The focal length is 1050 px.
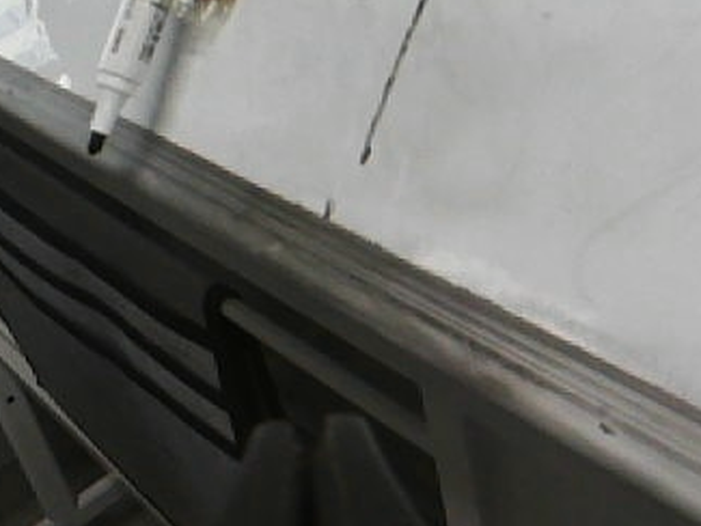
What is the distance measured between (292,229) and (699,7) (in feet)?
0.41

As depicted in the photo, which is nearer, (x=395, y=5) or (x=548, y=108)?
(x=548, y=108)

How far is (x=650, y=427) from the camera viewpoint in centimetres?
21.5

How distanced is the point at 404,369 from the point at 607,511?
63mm

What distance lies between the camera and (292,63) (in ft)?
1.03

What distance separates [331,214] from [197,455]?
0.34 meters

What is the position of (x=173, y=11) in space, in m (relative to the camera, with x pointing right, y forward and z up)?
(-0.057, 0.337, 0.082)

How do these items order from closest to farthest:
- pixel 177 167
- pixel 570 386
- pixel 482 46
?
1. pixel 570 386
2. pixel 482 46
3. pixel 177 167

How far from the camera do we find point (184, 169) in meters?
0.34

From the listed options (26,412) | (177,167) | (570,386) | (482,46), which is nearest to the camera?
(570,386)

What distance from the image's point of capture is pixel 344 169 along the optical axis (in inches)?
11.50

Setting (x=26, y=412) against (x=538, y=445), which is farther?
(x=26, y=412)

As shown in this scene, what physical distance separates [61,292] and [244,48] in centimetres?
33.9

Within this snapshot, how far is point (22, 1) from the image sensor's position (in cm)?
43.8

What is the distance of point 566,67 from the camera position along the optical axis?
24.8 cm

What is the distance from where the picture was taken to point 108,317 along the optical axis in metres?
0.58

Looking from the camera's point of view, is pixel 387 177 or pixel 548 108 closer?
pixel 548 108

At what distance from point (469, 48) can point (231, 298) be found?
0.20m

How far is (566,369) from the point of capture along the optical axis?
0.757ft

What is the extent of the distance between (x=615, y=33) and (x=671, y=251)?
0.175ft

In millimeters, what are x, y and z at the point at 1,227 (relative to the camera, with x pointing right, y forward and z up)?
(-219, 653, 22)

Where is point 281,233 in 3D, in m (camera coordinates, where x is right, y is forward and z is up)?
(-0.020, 0.300, 0.008)

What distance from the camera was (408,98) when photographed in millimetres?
280
